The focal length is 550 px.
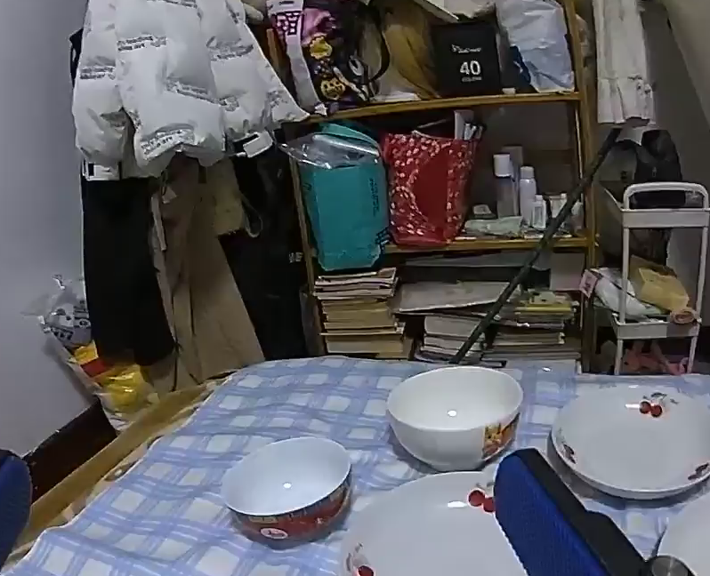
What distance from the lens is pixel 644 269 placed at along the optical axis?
105.8cm

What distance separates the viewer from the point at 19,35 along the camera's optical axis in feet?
3.674

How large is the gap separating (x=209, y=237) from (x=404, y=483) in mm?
906

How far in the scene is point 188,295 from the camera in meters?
1.293

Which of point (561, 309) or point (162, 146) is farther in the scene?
point (561, 309)

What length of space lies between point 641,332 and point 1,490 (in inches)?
45.45

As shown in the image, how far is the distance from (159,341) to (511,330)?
85.6 cm

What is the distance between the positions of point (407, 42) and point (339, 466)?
99.4 centimetres

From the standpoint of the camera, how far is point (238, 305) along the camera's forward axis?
130.3 cm

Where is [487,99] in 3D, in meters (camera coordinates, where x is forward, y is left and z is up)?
(1.131, -0.298, 0.408)

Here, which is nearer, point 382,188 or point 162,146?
point 162,146

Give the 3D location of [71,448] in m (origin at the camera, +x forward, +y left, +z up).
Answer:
(1.268, 0.737, -0.430)

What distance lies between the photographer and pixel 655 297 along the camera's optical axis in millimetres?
1009

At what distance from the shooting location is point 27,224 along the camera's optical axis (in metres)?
1.180

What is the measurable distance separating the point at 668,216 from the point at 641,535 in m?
0.742

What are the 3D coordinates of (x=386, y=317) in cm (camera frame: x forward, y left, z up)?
(132.1, -7.6, -7.1)

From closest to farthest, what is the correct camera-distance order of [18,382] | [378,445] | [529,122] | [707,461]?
[707,461] → [378,445] → [18,382] → [529,122]

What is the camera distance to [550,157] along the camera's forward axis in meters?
1.335

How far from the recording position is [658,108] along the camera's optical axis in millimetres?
1229

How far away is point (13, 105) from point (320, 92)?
30.25 inches

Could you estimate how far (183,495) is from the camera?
50.8 cm

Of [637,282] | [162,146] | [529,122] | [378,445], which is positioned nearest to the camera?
[378,445]

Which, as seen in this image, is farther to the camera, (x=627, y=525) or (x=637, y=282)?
(x=637, y=282)
